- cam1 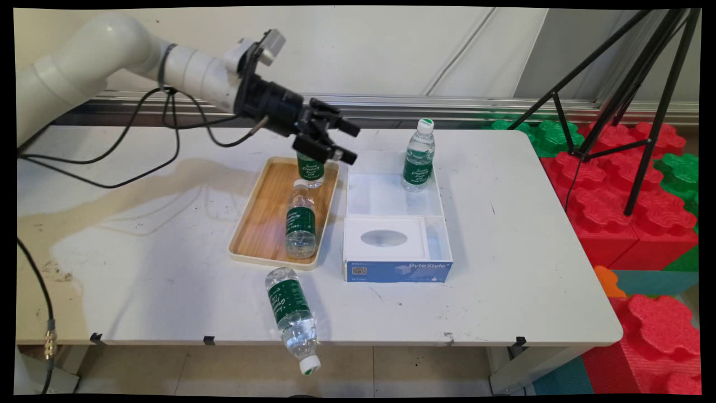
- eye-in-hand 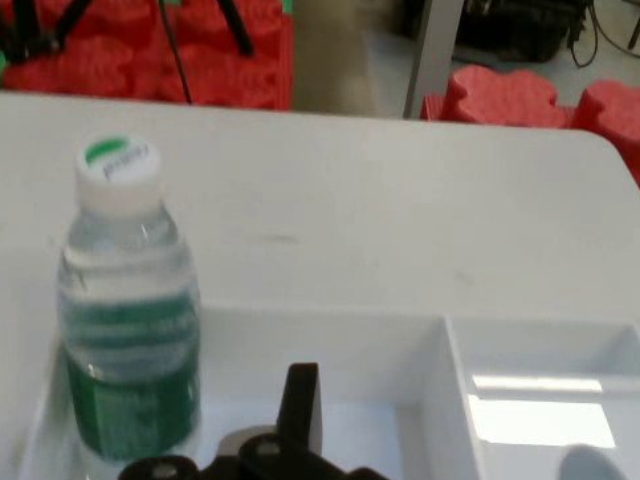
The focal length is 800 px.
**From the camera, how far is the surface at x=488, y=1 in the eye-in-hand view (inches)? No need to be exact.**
75 inches

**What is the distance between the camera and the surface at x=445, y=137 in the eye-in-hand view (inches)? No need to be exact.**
27 inches

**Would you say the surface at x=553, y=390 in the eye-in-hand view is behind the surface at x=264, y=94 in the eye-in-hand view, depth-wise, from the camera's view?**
nope

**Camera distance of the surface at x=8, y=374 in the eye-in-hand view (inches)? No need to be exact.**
18 inches

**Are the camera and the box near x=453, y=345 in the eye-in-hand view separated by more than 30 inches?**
nope

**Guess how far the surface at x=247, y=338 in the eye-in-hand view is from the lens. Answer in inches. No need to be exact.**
17 inches

